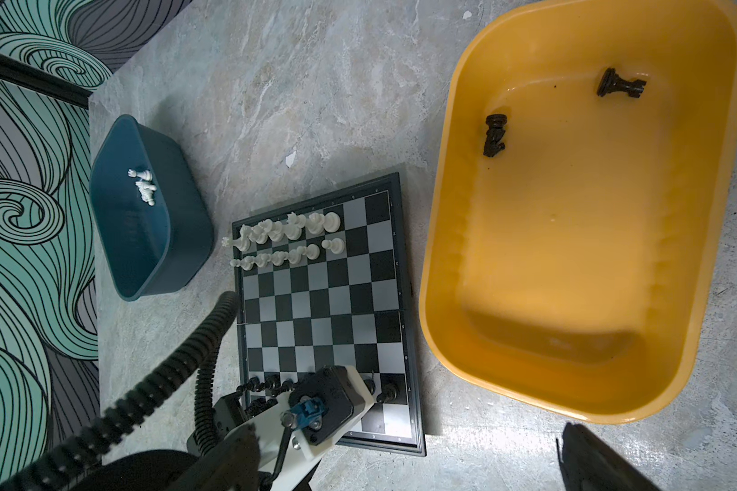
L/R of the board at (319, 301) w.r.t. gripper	Left
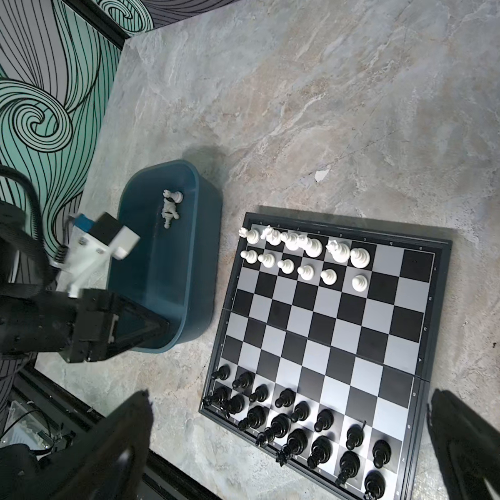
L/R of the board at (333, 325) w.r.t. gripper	Right
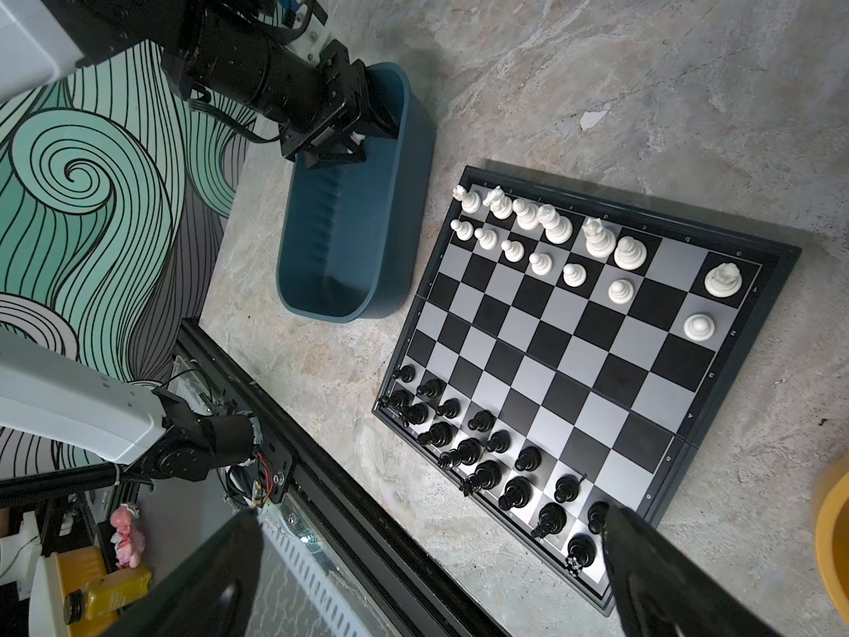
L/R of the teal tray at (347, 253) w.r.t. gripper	Left
